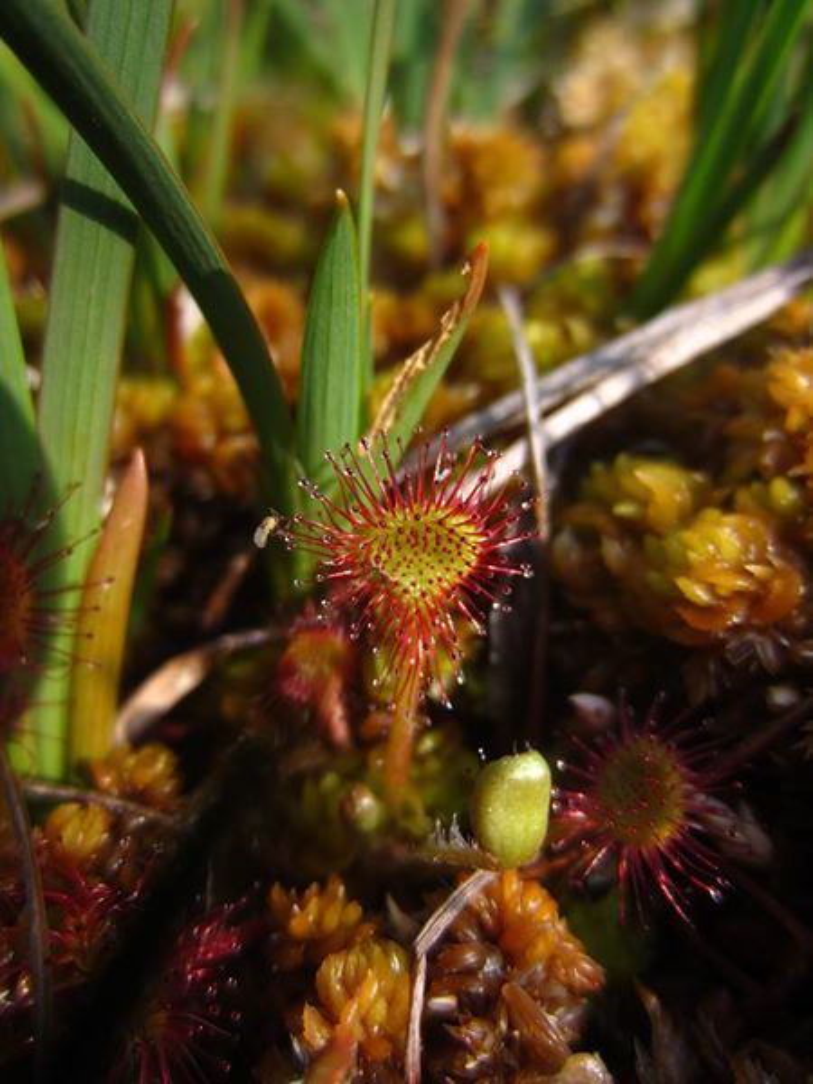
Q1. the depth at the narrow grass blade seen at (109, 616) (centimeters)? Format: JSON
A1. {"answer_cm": 9.7}

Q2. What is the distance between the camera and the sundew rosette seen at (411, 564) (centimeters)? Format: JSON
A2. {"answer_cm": 8.9}

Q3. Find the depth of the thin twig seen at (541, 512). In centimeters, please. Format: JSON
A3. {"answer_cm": 9.9}

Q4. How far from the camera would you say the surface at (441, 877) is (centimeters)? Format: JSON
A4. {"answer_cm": 9.3}

